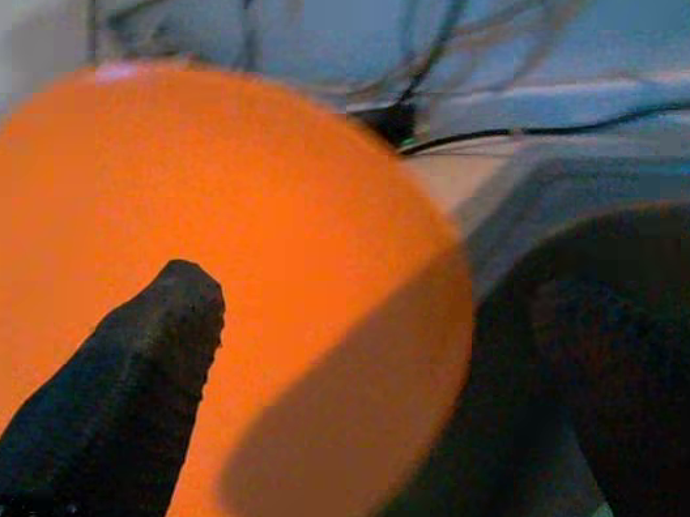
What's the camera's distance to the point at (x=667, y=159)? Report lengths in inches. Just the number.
13.2
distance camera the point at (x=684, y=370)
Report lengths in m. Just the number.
0.068
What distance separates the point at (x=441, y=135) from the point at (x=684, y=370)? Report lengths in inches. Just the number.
16.9
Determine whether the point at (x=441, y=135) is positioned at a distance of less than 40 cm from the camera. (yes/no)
No
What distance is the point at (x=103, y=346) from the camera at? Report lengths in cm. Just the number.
7.0
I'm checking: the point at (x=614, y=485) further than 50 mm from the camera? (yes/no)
Yes
